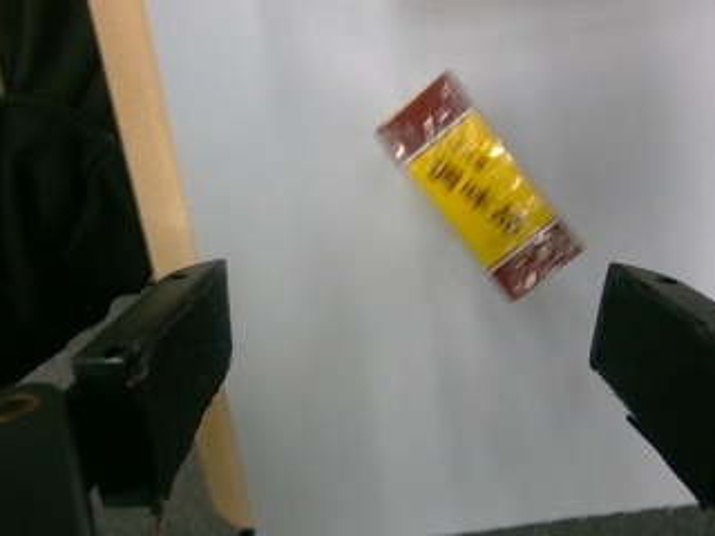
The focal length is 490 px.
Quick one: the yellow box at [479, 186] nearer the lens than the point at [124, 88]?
yep

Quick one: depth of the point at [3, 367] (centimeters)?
approx. 35.2 cm

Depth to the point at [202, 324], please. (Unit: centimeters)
approx. 8.4 cm

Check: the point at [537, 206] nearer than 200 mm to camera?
yep

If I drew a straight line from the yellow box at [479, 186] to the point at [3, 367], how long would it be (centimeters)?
approx. 37.8 cm

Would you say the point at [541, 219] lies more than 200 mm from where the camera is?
nope

